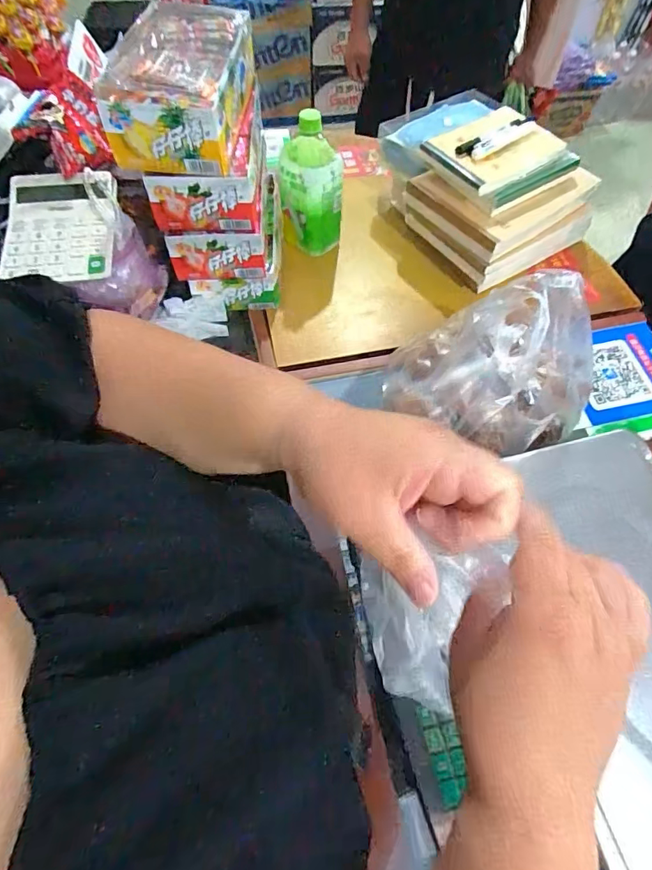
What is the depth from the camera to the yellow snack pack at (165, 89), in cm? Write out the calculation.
Edge pixels: (174, 0), (174, 175)
True span parallel to the image plane ≈ 21.1 cm
Apparent span = 175 - 0 = 175 px
Focal length ≈ 480 px
Distance from the camera = focal length × true span / apparent span = 480 × 21.1 / 175 = 57.9 cm
